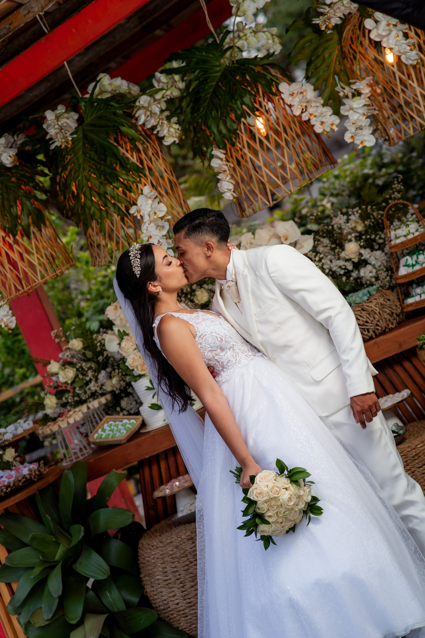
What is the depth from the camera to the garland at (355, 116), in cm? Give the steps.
Edges: (353, 80), (359, 148)
True span parallel to the image plane ≈ 26.0 cm
Apparent span = √((359 − 353)² + (148 − 80)²) = 68 px
Focal length ≈ 1500 px
Distance = focal length × true span ÷ apparent span = 1500 × 26.0 ÷ 68 = 573.5 cm
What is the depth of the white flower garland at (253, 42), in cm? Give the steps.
Edges: (224, 43), (280, 41)
True span parallel to the image plane ≈ 22.4 cm
Apparent span = √((280 − 224)² + (43 − 41)²) = 56 px
Distance = focal length × true span ÷ apparent span = 1500 × 22.4 ÷ 56 = 600.0 cm
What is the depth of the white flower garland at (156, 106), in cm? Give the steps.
Edges: (164, 73), (164, 144)
True span parallel to the image plane ≈ 28.1 cm
Apparent span = 144 − 73 = 71 px
Distance = focal length × true span ÷ apparent span = 1500 × 28.1 ÷ 71 = 593.7 cm
